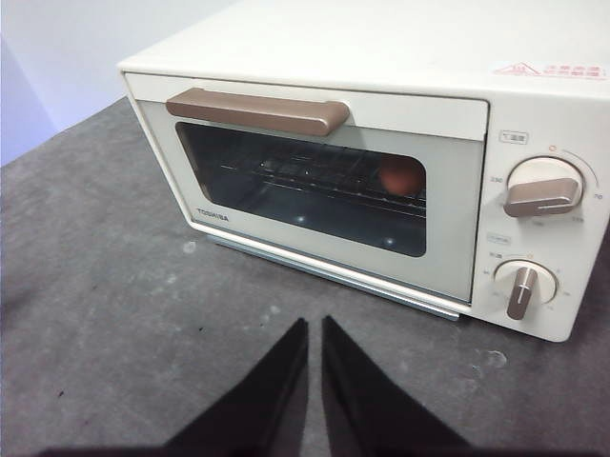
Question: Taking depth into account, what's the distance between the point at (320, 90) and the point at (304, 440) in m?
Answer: 0.233 m

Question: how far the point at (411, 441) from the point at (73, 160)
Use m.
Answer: 0.747 m

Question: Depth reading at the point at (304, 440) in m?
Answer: 0.297 m

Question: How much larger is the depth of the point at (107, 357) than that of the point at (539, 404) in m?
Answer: 0.086 m

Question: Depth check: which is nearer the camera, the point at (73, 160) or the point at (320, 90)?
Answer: the point at (320, 90)

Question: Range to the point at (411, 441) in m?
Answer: 0.066 m

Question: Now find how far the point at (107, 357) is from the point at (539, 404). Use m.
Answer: 0.344 m

